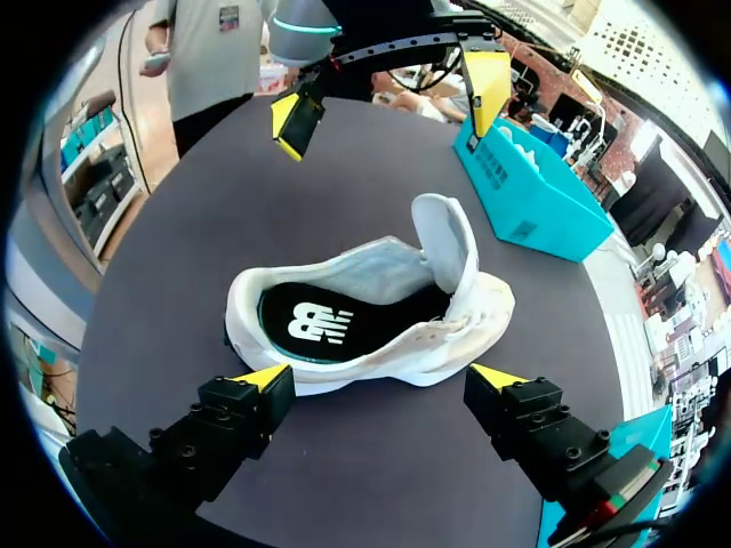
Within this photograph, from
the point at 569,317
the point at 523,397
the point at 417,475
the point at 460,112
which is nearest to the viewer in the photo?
the point at 523,397

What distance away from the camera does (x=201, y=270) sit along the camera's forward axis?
231 millimetres

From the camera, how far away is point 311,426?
0.600 feet

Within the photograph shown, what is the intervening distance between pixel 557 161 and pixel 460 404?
697mm

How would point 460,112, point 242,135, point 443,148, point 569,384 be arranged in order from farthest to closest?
1. point 460,112
2. point 443,148
3. point 242,135
4. point 569,384

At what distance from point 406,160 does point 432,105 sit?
1.524 metres

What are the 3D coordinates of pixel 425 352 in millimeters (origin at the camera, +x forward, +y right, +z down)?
(163, 31, 51)

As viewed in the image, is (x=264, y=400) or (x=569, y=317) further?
(x=569, y=317)

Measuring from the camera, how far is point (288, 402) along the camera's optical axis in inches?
3.77

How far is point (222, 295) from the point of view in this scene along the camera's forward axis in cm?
22.4

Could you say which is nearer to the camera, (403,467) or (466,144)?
(403,467)

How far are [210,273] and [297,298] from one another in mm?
159

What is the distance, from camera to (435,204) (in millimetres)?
134

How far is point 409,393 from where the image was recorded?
221 millimetres

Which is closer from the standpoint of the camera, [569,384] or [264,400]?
[264,400]

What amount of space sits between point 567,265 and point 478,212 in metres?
0.257

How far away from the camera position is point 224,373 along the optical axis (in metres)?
0.184

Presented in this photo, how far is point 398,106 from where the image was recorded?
162.1cm

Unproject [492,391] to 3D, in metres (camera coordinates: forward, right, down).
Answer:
(0.079, 0.043, 0.042)

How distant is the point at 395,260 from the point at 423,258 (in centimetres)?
2.1

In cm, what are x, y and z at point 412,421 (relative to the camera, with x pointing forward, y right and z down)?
(20.6, 3.1, 13.8)

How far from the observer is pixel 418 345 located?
14.8 centimetres

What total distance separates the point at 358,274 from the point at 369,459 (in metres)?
0.170
